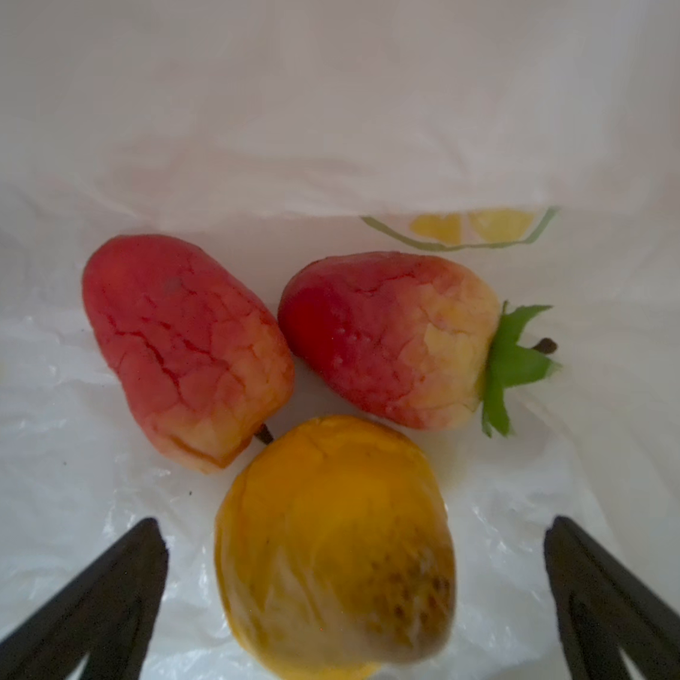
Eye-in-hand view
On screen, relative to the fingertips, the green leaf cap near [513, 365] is higher.
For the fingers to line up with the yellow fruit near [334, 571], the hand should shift 0.003 metres to the left.
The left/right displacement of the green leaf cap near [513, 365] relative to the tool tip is 0.050 metres to the right.
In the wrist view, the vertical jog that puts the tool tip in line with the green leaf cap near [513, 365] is 0.017 metres up.
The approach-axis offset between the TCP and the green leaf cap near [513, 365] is 0.042 metres.
